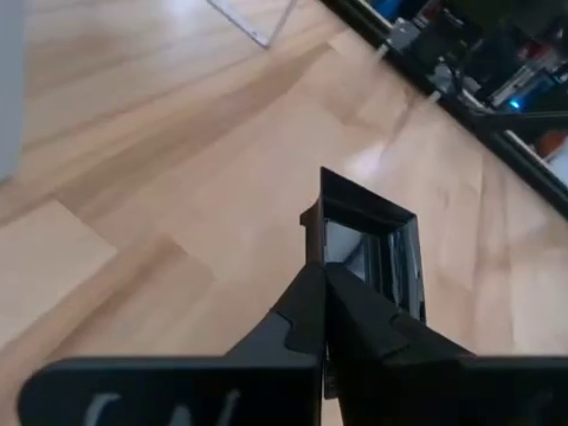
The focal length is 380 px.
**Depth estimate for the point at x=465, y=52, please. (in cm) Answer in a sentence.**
Seen from the camera, the point at x=465, y=52 lies at a depth of 56.3 centimeters.

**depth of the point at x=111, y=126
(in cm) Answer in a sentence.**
Measured from the camera, the point at x=111, y=126 is 24.1 centimeters away.

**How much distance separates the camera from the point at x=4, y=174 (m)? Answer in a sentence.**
In this image, the depth of the point at x=4, y=174 is roughly 0.183 meters.

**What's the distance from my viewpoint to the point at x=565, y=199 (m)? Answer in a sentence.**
The distance between the lens and the point at x=565, y=199 is 0.617 meters.

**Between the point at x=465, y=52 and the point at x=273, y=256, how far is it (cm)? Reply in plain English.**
Straight-line distance, the point at x=273, y=256 to the point at x=465, y=52: 49.7 centimeters.

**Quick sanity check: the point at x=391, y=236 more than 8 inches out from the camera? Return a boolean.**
false

